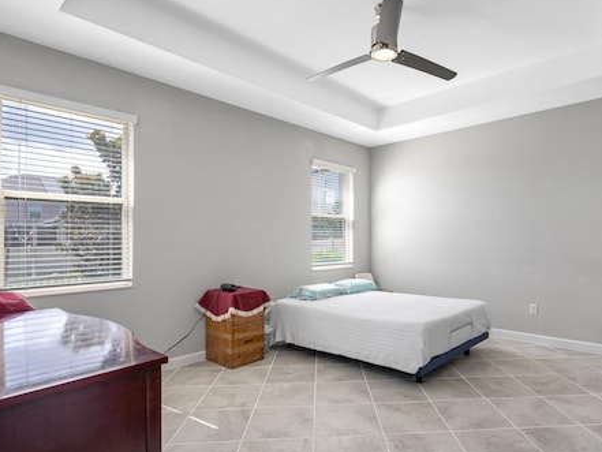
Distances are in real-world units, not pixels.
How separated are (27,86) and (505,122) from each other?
4.52 meters

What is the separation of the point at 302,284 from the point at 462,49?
122 inches

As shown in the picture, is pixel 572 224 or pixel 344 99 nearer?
pixel 572 224

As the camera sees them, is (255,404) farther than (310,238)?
No

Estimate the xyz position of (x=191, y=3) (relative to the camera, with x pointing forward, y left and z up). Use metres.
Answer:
(2.89, 0.75, 1.59)

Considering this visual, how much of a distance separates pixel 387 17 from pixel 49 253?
299cm

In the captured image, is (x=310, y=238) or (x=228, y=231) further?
(x=310, y=238)

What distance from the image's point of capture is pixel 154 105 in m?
3.61

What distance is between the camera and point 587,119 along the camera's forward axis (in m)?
3.57

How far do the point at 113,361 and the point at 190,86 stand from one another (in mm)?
3139

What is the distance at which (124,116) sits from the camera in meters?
3.42

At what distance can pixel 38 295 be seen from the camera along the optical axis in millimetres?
2949

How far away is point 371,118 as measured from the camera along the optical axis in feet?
15.5

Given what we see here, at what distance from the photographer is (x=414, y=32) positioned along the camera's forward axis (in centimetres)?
301

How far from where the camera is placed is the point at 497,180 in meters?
4.20

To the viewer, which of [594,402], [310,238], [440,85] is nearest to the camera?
[594,402]

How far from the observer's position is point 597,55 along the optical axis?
9.83 feet

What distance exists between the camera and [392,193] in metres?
5.35

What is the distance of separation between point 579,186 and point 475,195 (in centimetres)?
111

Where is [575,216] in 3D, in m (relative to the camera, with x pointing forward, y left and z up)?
(3.59, -2.92, 0.11)

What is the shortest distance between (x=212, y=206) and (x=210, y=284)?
789 mm

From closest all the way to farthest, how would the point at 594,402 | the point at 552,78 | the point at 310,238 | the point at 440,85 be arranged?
the point at 594,402
the point at 552,78
the point at 440,85
the point at 310,238

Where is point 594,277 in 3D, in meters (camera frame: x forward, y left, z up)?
(3.40, -3.01, -0.53)
